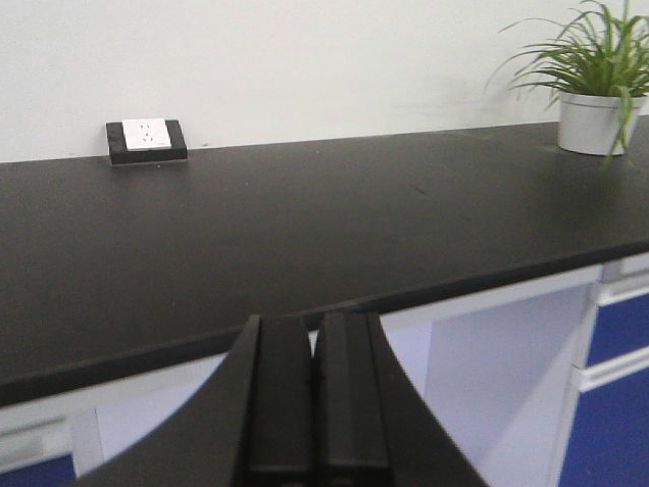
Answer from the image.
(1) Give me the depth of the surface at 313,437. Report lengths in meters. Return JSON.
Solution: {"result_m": 0.085}
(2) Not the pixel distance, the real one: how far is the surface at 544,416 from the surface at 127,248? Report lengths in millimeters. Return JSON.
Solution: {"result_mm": 737}
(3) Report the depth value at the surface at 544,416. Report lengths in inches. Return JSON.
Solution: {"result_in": 35.4}
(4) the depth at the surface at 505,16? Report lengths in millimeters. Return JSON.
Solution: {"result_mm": 1293}
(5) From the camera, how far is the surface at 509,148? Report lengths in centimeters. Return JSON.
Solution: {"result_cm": 118.0}
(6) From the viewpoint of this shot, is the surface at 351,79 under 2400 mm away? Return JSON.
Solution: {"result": true}
